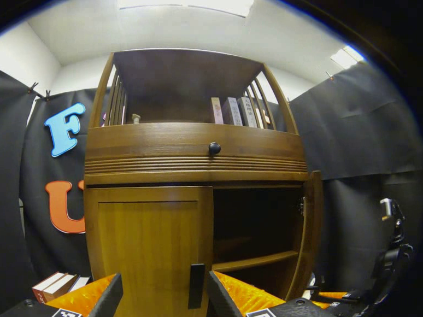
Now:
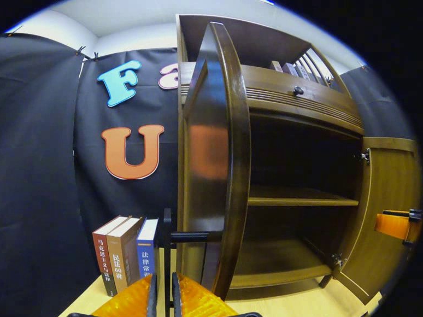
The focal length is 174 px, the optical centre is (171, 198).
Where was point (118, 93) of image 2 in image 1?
[62, 141]
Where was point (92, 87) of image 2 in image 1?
[39, 133]
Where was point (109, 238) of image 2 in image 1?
[44, 293]
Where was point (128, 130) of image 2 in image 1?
[69, 184]
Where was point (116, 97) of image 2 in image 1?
[59, 146]
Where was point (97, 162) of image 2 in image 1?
[43, 215]
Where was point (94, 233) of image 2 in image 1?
[34, 288]
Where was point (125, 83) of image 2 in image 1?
[68, 131]
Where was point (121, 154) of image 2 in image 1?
[63, 208]
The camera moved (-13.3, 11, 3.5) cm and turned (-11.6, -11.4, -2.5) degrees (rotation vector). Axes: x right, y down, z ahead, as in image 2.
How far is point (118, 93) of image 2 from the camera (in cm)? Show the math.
In image 1: (62, 141)
Lens distortion: too large to triangulate
Depth by eye ≈ 72.1 cm
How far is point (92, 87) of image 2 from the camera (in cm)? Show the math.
In image 1: (39, 133)
Lens distortion: too large to triangulate
Depth by eye ≈ 69.4 cm
